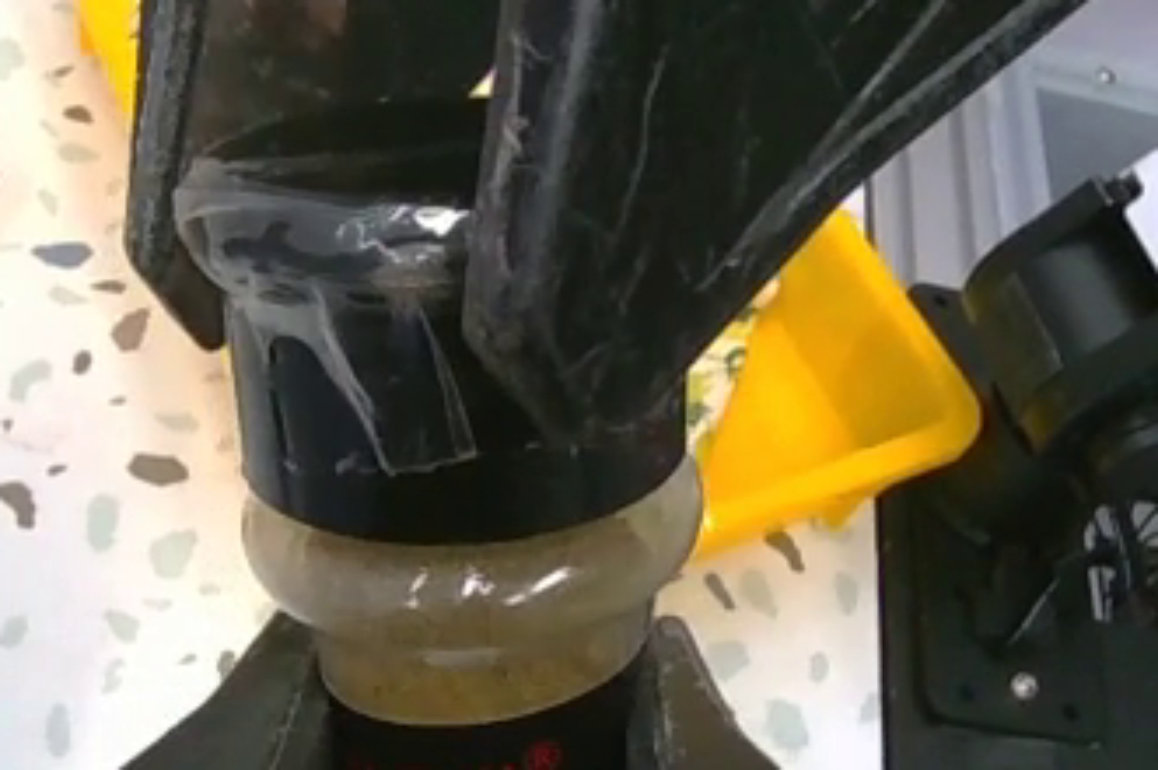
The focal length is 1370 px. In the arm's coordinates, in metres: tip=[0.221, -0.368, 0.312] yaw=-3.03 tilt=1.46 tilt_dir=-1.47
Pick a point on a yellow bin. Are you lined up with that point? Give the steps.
Yellow bin: pixel (848, 400)
Going straight down, the gripper lands at: (503, 628)
Error right in the picture ≈ 0.170 m
Error up in the picture ≈ 0.252 m
Picture right, in the arm's axes = (cos(yaw), sin(yaw)) = (cos(-3.03), sin(-3.03)) = (-0.994, -0.111)
Picture up, in the arm's axes = (-sin(yaw), cos(yaw)) = (0.111, -0.994)
Move = error right × picture right + error up × picture up = 0.170 × (-0.994, -0.111) + 0.252 × (0.111, -0.994) = (-0.141, -0.269) m
New position = tip + move = (0.221, -0.368) + (-0.141, -0.269) = (0.080, -0.637) m
Length of the move = √((-0.141)² + (-0.269)²) = 0.304 m
Lined up (within 0.02 m)? 0.304 ≥ 0.02, so no
